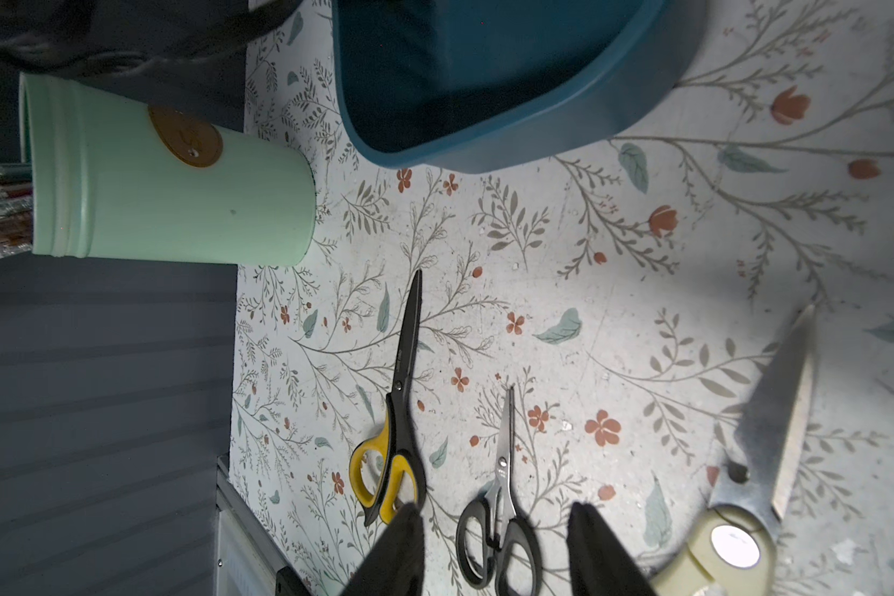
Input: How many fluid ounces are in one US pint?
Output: 16 US fluid ounces
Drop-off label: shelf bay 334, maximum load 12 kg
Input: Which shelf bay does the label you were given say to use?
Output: Shelf bay 334
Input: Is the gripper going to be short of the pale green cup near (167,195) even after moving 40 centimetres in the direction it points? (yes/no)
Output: No
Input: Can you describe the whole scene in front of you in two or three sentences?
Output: A white surface with a pattern of leaves and reddish flowers holds three pairs of scissors, with yellow and black, black, and cream-coloured handles. A pale green container with a round brown label and a blue bin stand near the top. A grey ridged surface is on the left, and the dark tips of your gripper show at the bottom.
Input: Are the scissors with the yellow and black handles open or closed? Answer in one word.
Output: Closed
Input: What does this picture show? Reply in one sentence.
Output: Three pairs of scissors lie on a floral-patterned surface near a pale green container and a blue bin, with dark gripper tips at the bottom edge.
